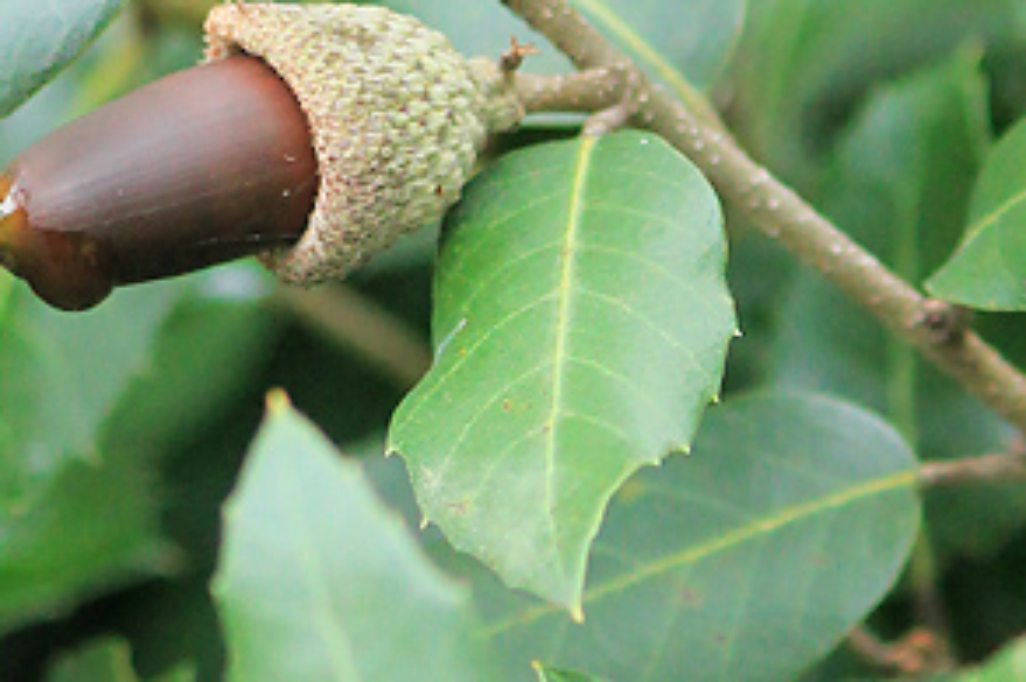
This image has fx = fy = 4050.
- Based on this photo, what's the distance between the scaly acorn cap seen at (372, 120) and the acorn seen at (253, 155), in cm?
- ~0.7 centimetres
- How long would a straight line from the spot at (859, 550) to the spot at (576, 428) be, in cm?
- ~3.9 centimetres
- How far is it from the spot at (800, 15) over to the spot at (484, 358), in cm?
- ~8.6 centimetres
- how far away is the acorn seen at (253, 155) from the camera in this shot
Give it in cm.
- ~22.0 centimetres
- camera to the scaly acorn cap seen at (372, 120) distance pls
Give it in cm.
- ~22.2 centimetres
